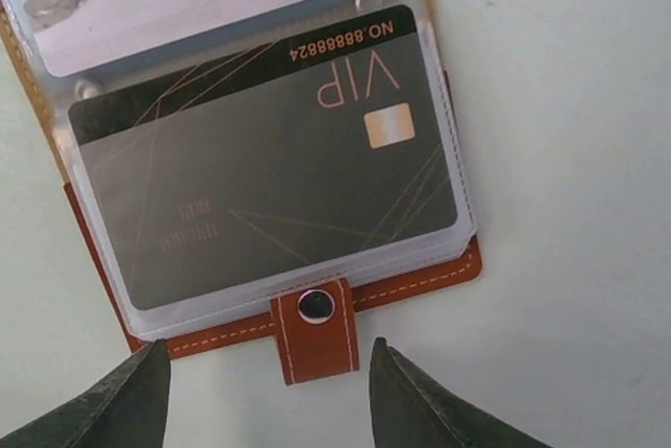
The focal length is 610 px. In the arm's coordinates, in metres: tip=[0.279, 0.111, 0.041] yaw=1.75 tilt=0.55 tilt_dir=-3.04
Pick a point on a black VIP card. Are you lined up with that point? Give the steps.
Black VIP card: at (266, 161)
Spot straight below the gripper: (264, 329)
Error right in the picture ≈ 0.001 m
Error up in the picture ≈ 0.045 m
Picture right, in the arm's axes = (cos(yaw), sin(yaw)) = (cos(1.75), sin(1.75)) = (-0.178, 0.984)
Picture up, in the arm's axes = (-sin(yaw), cos(yaw)) = (-0.984, -0.178)
Move = error right × picture right + error up × picture up = 0.001 × (-0.178, 0.984) + 0.045 × (-0.984, -0.178) = (-0.044, -0.007) m
New position = tip + move = (0.279, 0.111) + (-0.044, -0.007) = (0.235, 0.104) m
Length of the move = √((-0.044)² + (-0.007)²) = 0.045 m
Lined up (within 0.02 m)? 0.045 ≥ 0.02, so no
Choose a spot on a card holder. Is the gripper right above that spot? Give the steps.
Card holder: at (449, 267)
Spot straight below the gripper: (264, 329)
Error right in the picture ≈ 0.052 m
Error up in the picture ≈ 0.013 m
Picture right, in the arm's axes = (cos(yaw), sin(yaw)) = (cos(1.75), sin(1.75)) = (-0.178, 0.984)
Picture up, in the arm's axes = (-sin(yaw), cos(yaw)) = (-0.984, -0.178)
Move = error right × picture right + error up × picture up = 0.052 × (-0.178, 0.984) + 0.013 × (-0.984, -0.178) = (-0.022, 0.049) m
New position = tip + move = (0.279, 0.111) + (-0.022, 0.049) = (0.257, 0.160) m
Length of the move = √((-0.022)² + 0.049²) = 0.054 m
Lined up (within 0.02 m)? 0.054 ≥ 0.02, so no
